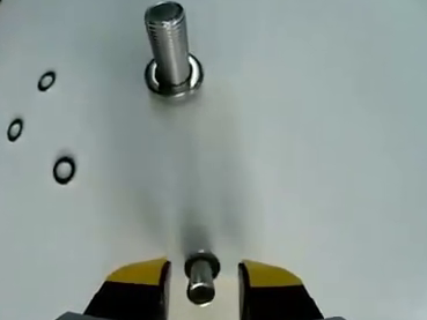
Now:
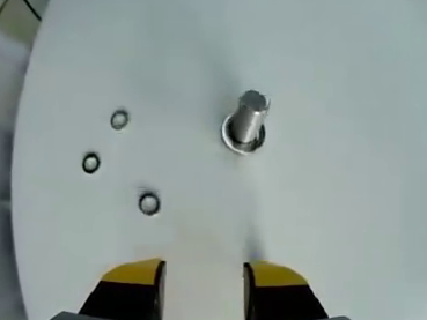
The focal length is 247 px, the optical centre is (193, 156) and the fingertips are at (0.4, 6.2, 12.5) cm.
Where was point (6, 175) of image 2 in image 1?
out of view
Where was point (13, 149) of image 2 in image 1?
out of view
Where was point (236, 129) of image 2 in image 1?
[161, 70]
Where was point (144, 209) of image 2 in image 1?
[58, 176]
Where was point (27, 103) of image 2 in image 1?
out of view
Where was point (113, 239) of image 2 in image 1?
[34, 214]
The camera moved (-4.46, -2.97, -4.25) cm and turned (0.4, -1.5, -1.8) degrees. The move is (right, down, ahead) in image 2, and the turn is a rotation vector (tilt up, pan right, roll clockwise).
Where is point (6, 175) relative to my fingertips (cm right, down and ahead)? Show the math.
In image 1: out of view, so can't triangulate
Depth: about 20.9 cm
Right of the camera: about -20.2 cm
Down from the camera: about 2.0 cm
From the fingertips = (right, down, depth) - fingertips = (-20.2, 2.0, 20.9) - (0.4, 6.2, 12.5) = (-20.6, -4.2, 8.4) cm
Between the fingers? no
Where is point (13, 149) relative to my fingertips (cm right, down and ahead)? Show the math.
In image 1: out of view, so can't triangulate
Depth: about 21.4 cm
Right of the camera: about -19.4 cm
Down from the camera: about -0.8 cm
From the fingertips = (right, down, depth) - fingertips = (-19.4, -0.8, 21.4) - (0.4, 6.2, 12.5) = (-19.8, -7.0, 8.9) cm
Between the fingers? no
